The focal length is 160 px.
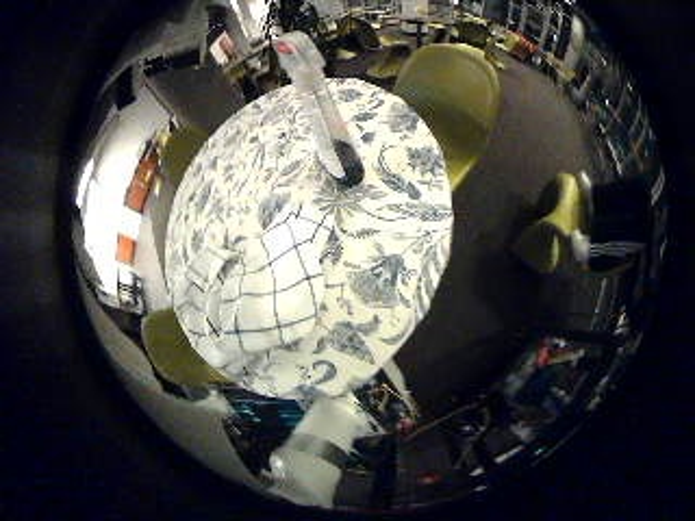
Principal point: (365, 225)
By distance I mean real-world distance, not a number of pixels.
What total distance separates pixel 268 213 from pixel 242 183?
148 mm

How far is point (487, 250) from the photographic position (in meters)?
0.97

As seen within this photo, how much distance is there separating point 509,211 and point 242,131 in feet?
5.42

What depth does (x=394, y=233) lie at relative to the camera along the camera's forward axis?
0.26 metres

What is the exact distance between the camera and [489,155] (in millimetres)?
1175

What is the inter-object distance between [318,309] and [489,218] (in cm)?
125.6

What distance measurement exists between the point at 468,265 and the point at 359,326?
1013 mm

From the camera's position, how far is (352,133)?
1.120ft

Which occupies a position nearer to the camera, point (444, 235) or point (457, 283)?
point (444, 235)

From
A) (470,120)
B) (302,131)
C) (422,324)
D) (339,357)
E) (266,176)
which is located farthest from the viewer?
(422,324)

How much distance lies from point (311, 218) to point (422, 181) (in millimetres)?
207

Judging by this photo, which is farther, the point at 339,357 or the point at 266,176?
the point at 266,176

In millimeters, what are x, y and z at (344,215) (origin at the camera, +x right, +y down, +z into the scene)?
(-45, -4, 278)

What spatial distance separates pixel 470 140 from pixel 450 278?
32.40 inches

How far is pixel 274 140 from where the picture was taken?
377 mm

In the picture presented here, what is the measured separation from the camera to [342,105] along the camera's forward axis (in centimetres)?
38.5

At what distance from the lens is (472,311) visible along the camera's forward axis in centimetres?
86.9

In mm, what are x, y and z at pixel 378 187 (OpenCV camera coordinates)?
(15, -55, 288)

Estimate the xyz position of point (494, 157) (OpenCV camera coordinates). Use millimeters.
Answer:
(1090, -537, 1167)

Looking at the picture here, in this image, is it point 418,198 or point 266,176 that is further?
point 266,176

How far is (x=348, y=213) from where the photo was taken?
27.8 centimetres

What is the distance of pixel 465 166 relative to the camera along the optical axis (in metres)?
0.66

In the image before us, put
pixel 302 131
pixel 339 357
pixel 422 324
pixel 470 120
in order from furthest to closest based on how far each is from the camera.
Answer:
pixel 422 324 > pixel 470 120 > pixel 302 131 > pixel 339 357
